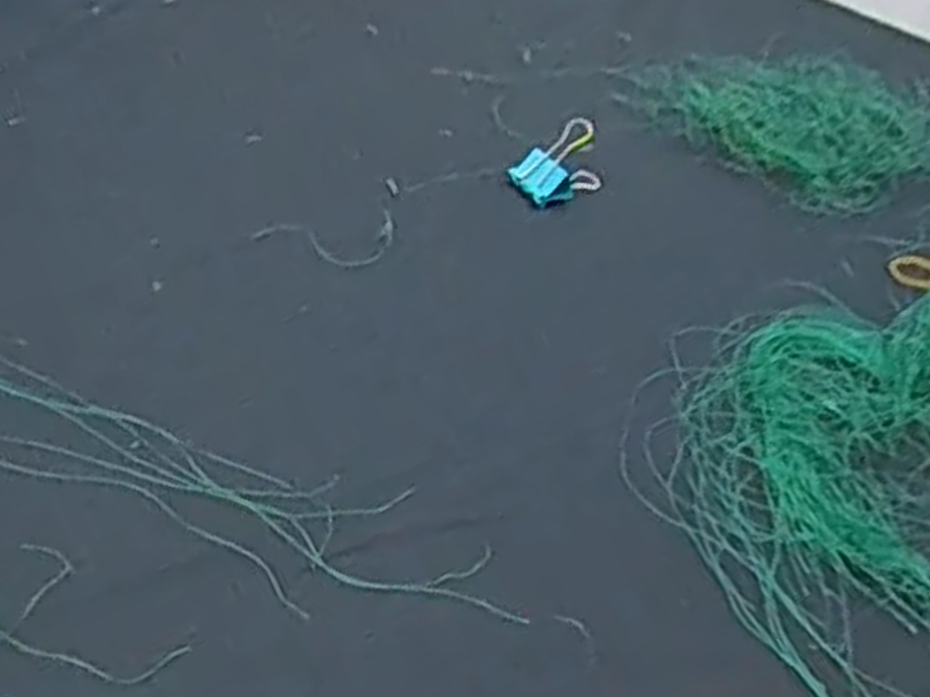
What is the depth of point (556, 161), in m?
0.443
